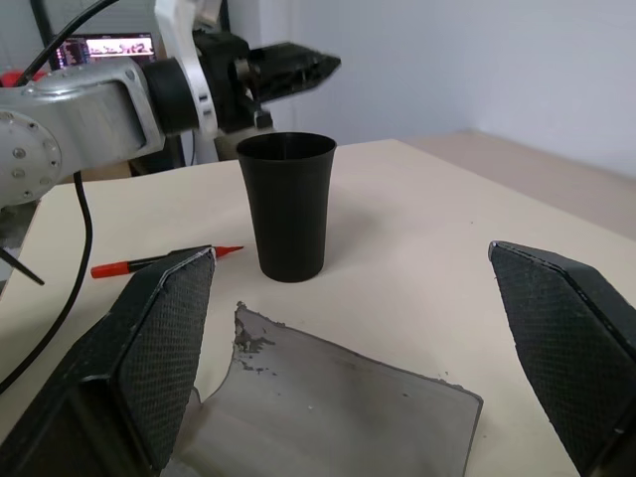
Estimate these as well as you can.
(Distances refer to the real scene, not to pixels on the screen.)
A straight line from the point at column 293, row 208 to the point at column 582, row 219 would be 35.0 centimetres long.
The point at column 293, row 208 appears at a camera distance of 30.5 centimetres.
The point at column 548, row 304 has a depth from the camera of 7.6 centimetres.
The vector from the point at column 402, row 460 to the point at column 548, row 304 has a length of 15.8 centimetres.
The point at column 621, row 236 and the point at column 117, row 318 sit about 49.6 centimetres from each other.
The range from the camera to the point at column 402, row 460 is 19.8 centimetres.
